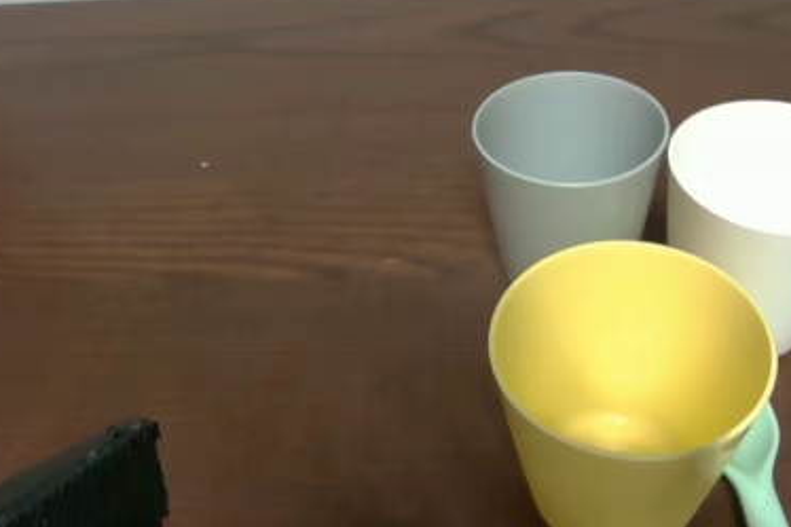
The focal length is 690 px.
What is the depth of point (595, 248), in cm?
21.5
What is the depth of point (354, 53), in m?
0.497
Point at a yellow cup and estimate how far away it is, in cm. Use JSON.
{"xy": [633, 350], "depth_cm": 23.8}
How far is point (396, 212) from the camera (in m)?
0.361
